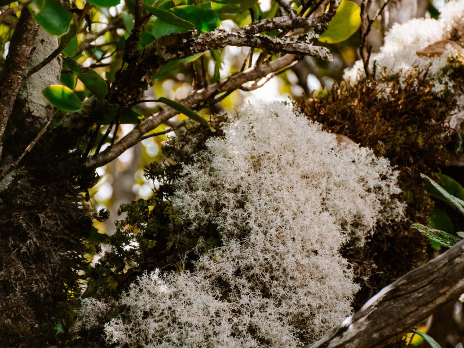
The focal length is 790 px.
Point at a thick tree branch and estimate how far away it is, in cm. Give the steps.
Pixel: (192, 104)
Opposite edges: (84, 162), (295, 56)
Size in pixels = sqrt((295 - 84)**2 + (162 - 56)**2) = 236 px
True size ~ 24.5 cm
Depth = focal length * true size / size in pixels = 790 * 24.5 / 236 = 82.0 cm
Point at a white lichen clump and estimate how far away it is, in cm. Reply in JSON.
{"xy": [259, 249], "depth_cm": 69.1}
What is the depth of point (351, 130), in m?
0.828
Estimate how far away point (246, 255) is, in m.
0.687
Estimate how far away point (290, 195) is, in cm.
72.1
